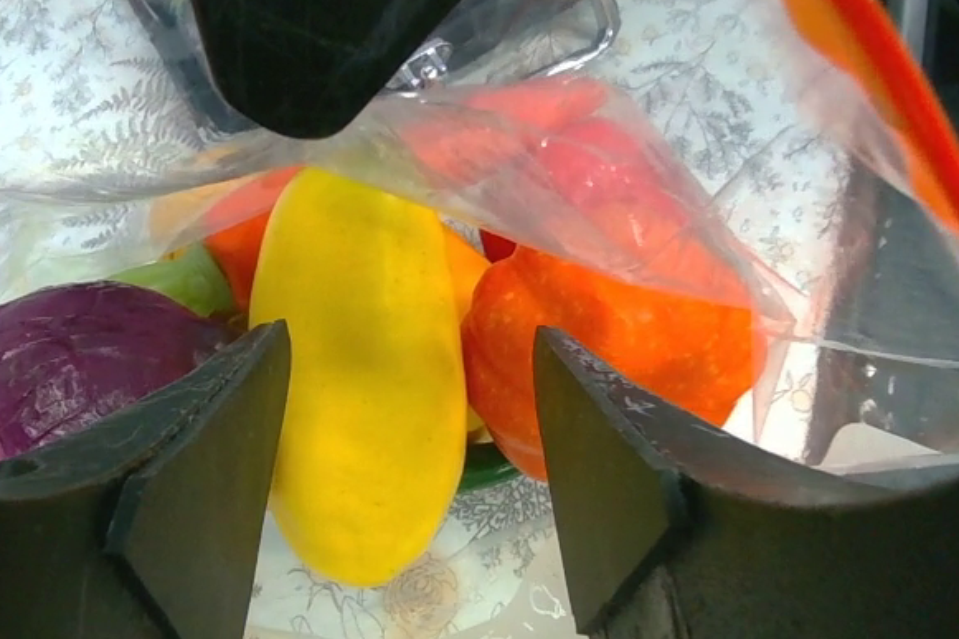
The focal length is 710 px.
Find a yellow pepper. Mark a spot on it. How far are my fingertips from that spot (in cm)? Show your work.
Where the fingertips would meet: pixel (407, 343), depth ~ 14.9 cm
Yellow pepper: pixel (354, 278), depth ~ 16.9 cm
Forward = object depth - fingertip depth = 16.9 - 14.9 = 2.0 cm
Right of the fingertips ~ -1.3 cm
Down from the fingertips ~ -1.3 cm
Straight-line distance = sqrt(forward**2 + right**2 + down**2) = sqrt(2.0**2 + (-1.3)**2 + (-1.3)**2) = 2.7 cm
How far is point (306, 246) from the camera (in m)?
0.17
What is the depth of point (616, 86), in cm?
34.3
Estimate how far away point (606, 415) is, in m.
0.10
